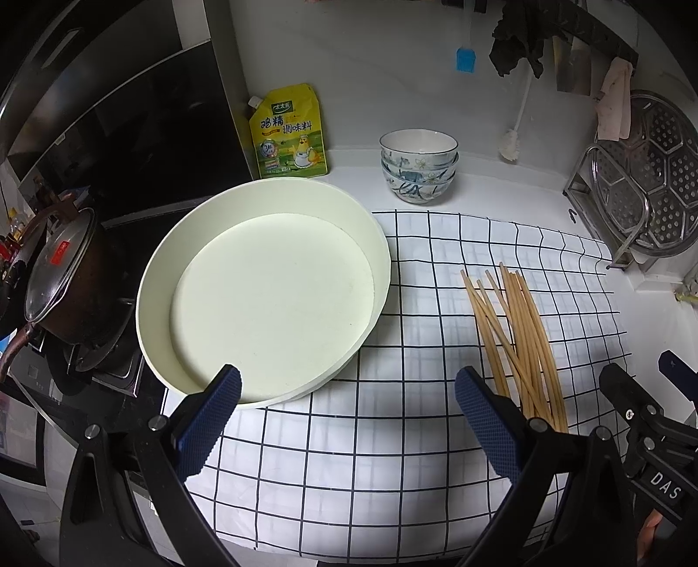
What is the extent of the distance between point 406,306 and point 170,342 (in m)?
0.294

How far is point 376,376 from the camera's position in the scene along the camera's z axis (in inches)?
10.74

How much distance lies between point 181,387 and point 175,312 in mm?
131

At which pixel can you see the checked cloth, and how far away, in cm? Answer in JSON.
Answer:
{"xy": [392, 457], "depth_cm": 22.6}

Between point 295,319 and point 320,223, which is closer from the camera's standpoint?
point 295,319

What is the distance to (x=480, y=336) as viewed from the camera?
0.291 m

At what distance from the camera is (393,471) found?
0.715 feet

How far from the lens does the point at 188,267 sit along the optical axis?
332 mm

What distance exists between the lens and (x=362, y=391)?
26.5 cm

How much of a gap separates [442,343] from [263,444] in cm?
22.5

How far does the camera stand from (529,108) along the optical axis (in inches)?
12.55

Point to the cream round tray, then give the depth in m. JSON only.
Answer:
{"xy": [261, 300], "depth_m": 0.299}

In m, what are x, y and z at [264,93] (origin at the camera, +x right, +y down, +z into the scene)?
(-0.145, -0.344, 0.349)

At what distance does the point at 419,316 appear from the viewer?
1.009ft

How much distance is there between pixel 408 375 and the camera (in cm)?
27.2

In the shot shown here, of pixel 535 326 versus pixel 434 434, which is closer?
pixel 434 434

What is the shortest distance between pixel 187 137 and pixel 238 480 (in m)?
0.497

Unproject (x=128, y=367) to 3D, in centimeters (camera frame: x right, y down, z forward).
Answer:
(-31.4, 10.7, 27.4)

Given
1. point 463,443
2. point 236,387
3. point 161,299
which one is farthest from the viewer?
point 161,299

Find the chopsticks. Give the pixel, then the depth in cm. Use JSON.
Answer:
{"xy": [516, 340], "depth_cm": 27.8}
